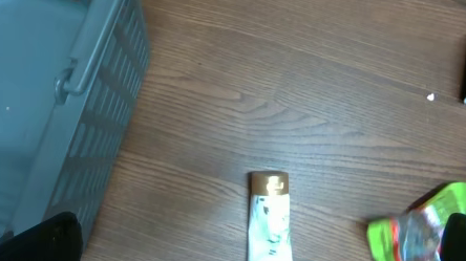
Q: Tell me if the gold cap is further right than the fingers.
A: yes
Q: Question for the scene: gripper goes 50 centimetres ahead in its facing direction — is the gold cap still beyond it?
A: no
